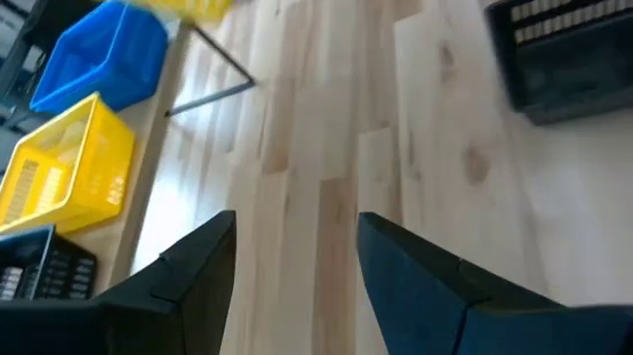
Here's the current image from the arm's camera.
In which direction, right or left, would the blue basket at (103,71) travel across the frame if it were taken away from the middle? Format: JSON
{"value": "left"}

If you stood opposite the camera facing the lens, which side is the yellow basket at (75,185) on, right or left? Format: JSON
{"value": "right"}

